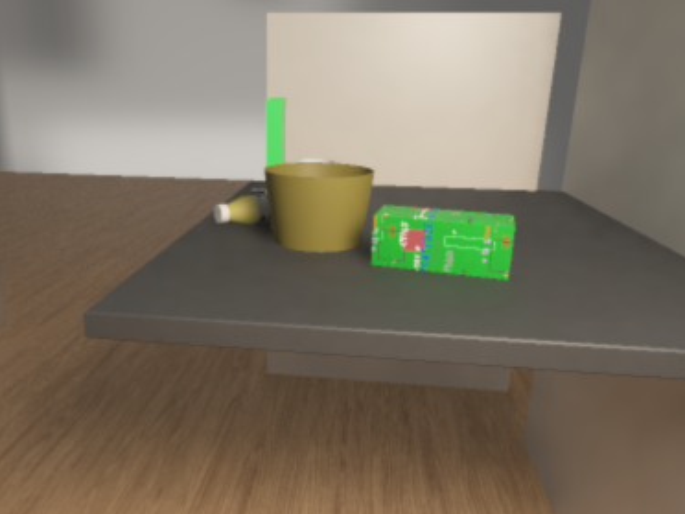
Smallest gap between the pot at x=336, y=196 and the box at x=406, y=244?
About 3.1 centimetres
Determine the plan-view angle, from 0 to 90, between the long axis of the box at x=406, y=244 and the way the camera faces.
About 76 degrees
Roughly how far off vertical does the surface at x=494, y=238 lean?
About 0 degrees
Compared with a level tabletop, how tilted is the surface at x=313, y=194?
About 83 degrees
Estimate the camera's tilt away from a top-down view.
About 74 degrees
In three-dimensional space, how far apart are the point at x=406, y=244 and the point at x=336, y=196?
About 11.9 centimetres
